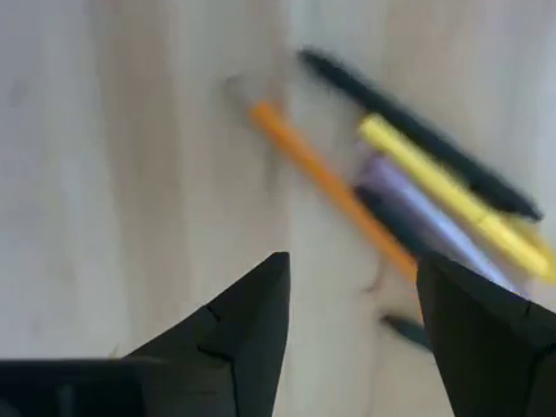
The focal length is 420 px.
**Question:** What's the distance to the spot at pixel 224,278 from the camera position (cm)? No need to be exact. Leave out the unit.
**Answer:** 19

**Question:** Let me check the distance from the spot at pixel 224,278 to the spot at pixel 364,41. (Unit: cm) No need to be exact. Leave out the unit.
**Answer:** 12

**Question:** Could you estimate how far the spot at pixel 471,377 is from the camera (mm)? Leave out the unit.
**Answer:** 75

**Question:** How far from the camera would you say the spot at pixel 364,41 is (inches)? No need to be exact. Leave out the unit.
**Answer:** 7

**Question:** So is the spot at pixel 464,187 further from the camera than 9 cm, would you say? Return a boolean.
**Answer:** true

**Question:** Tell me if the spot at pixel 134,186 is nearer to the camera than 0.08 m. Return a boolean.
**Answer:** false

